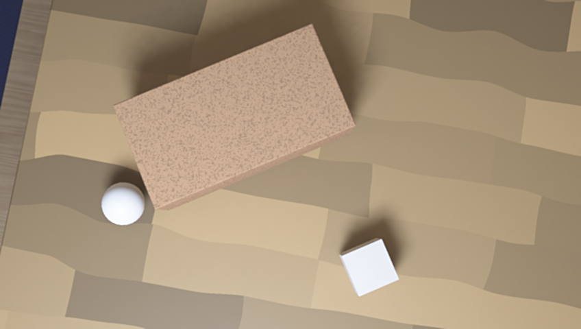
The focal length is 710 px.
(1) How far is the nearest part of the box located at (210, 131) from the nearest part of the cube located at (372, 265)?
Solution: 10.2 centimeters.
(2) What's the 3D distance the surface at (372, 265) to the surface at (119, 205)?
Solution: 23.8 centimeters.
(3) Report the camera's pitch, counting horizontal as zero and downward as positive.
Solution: 86°.
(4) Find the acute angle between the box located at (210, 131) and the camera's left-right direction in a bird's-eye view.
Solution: 23°.
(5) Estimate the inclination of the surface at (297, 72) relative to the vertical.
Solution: 90°.
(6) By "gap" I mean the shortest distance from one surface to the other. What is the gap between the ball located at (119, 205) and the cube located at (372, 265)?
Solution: 19.1 centimeters.
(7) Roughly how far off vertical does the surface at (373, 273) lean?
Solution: 90°.
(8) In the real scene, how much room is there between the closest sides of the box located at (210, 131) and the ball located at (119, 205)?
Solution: 1.5 centimeters.
